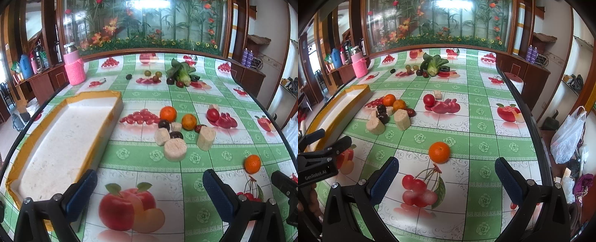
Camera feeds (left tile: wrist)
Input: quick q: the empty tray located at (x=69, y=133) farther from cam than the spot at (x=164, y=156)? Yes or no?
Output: Yes.
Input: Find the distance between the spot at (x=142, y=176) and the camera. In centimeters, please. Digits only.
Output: 17.5
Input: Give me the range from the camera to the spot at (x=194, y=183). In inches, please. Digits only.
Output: 6.4
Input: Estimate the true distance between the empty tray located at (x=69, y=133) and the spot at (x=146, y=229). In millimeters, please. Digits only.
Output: 242
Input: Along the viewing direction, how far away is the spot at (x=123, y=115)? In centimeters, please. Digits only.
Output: 28.3
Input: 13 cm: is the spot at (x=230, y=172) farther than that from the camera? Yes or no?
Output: Yes.
